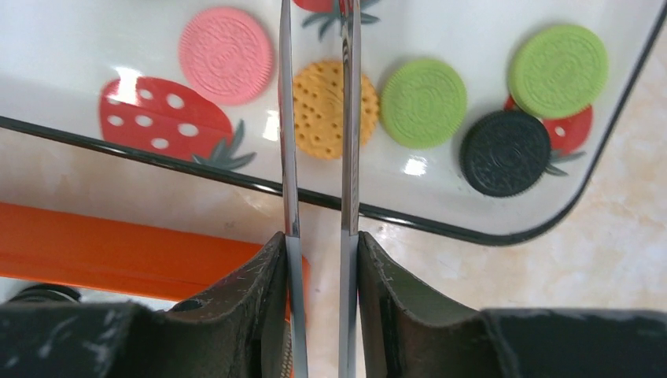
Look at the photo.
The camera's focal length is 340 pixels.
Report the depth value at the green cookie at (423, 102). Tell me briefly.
About 17.2cm from the camera.

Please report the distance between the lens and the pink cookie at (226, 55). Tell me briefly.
Close to 16.5cm.

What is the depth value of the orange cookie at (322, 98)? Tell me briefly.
16.7cm or so.

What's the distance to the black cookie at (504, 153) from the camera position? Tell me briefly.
Around 17.5cm.

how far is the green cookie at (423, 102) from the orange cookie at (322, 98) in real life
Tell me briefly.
Straight line: 5.1cm.

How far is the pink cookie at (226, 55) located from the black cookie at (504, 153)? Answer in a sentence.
I'd say 14.8cm.

